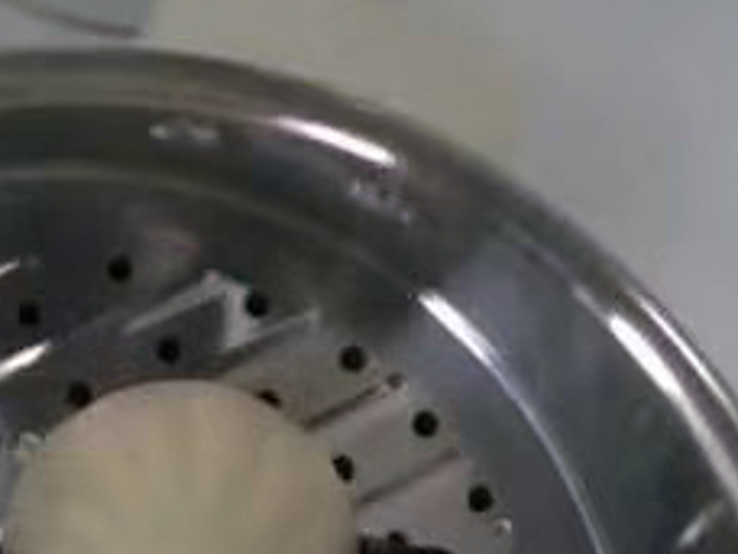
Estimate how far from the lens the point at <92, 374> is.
About 0.253 m

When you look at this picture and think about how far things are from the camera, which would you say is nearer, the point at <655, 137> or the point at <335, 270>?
The point at <335, 270>

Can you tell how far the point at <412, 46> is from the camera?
About 0.445 m

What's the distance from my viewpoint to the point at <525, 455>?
About 0.260 m

